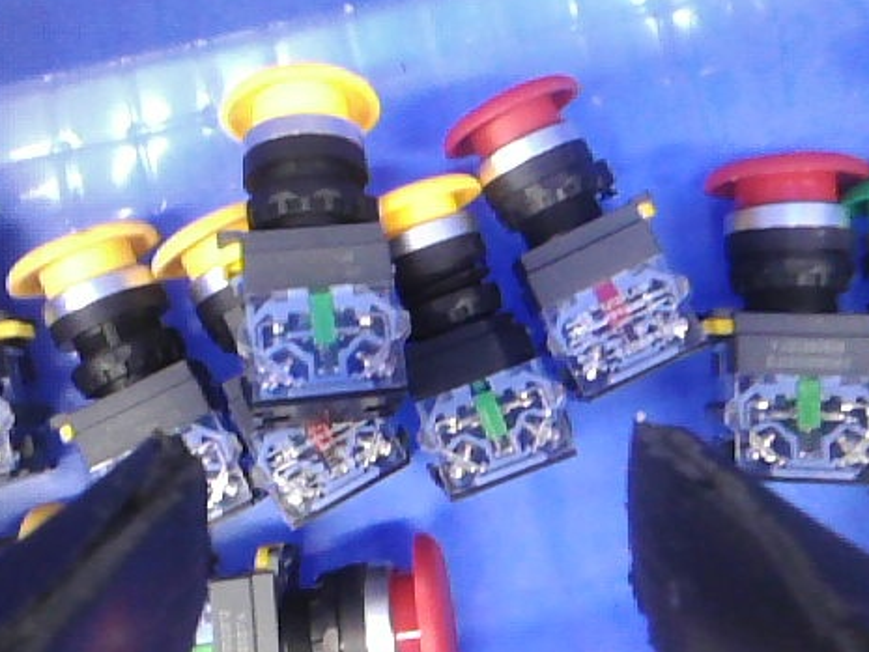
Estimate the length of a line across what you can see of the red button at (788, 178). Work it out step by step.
Actual span ≈ 1.1 cm
Edges: (786, 153), (790, 199)
Span in pixels = √((790 - 786)² + (199 - 153)²) = 46 px
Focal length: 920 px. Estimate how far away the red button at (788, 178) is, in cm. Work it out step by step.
Distance = focal length · actual span / span in pixels = 920 · 1.1 / 46 = 22.0 cm
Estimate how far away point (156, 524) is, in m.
0.097
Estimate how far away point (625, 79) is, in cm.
25.6
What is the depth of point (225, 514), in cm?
21.5
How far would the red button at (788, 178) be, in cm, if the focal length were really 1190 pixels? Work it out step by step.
Distance = focal length · actual span / span in pixels = 1190 · 1.1 / 46 = 28.5 cm
